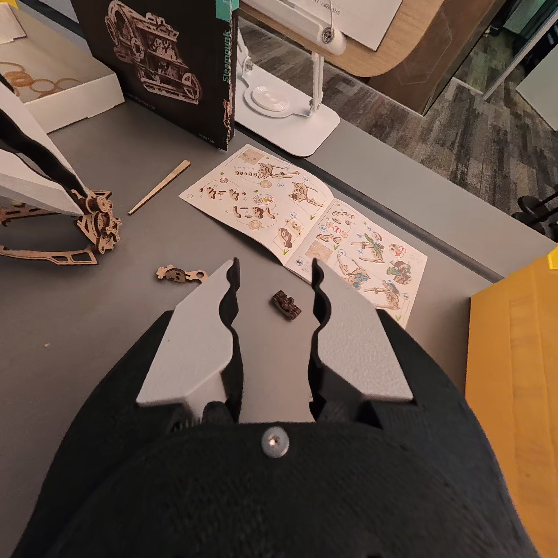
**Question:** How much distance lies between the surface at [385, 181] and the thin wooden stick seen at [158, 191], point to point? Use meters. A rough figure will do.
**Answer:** 0.33 m

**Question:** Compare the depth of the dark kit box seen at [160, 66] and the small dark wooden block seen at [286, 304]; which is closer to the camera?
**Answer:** the small dark wooden block

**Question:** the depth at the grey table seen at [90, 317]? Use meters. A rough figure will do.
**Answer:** 0.20 m

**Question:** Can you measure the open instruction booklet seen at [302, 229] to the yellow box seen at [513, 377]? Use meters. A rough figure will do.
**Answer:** 0.24 m

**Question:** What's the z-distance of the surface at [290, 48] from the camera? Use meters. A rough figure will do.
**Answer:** 2.18 m

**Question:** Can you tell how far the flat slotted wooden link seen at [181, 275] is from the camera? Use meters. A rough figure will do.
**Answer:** 0.22 m

